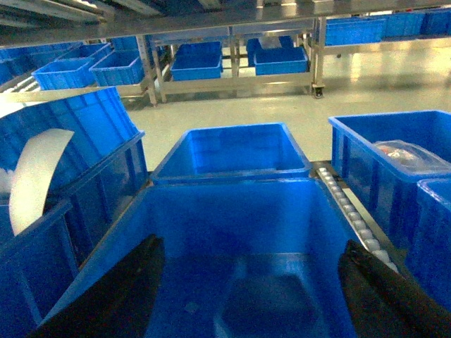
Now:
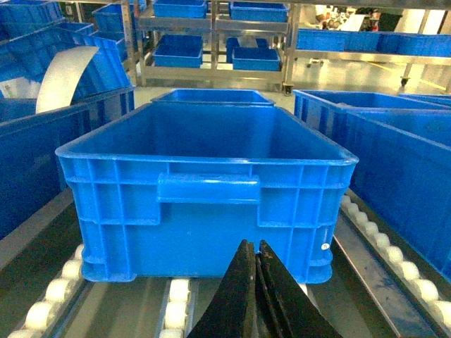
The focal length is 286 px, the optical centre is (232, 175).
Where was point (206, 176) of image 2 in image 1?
out of view
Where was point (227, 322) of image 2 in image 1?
on the gripper
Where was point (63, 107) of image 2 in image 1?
[35, 221]
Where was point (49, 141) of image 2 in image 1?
[9, 284]
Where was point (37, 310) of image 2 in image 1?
out of view
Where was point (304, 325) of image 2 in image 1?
on the gripper
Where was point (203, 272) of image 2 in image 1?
out of view
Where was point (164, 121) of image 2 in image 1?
[168, 208]
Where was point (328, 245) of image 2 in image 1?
out of view
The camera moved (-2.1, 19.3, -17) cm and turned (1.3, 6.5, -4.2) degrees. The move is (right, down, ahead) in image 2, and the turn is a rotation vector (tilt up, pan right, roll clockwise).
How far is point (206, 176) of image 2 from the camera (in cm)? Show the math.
Same point in image 1: out of view, so can't triangulate
Estimated depth: about 28.3 cm
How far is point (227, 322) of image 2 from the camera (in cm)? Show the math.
Same point in image 1: it moves with the camera, so can't triangulate
Estimated depth: about 6.2 cm
